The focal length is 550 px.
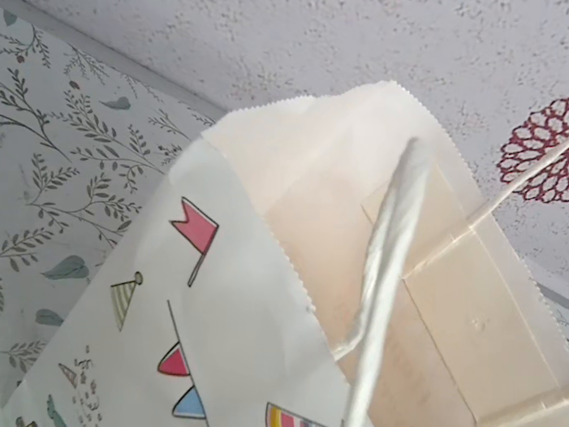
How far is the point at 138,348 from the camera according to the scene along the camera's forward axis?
193 millimetres

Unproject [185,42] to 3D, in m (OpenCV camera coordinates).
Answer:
(-0.098, -0.155, 0.561)

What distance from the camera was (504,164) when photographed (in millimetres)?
658

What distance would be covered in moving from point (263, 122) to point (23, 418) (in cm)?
23.7

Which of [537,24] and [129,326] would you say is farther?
[537,24]

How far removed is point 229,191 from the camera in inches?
6.07

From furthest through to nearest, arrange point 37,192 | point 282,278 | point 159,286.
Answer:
point 37,192 → point 159,286 → point 282,278

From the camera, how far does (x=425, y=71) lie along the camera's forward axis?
22.47 inches

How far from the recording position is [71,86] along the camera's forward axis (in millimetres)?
495

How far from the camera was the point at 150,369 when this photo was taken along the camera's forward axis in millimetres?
188

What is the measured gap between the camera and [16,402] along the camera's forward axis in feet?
1.05

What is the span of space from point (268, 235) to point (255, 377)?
38 millimetres

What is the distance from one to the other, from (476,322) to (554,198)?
0.54 meters

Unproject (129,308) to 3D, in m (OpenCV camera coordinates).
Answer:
(-0.055, 0.032, 0.194)

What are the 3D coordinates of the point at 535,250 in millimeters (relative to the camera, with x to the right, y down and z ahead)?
(364, 52, 772)

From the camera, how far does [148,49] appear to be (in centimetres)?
56.9

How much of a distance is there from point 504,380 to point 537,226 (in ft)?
1.87

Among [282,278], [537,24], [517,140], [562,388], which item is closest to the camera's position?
[282,278]

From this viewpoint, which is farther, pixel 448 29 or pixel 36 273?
pixel 448 29

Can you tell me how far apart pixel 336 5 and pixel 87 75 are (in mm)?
234

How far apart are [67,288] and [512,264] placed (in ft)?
1.02

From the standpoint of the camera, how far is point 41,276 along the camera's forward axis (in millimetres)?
394

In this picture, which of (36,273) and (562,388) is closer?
(562,388)
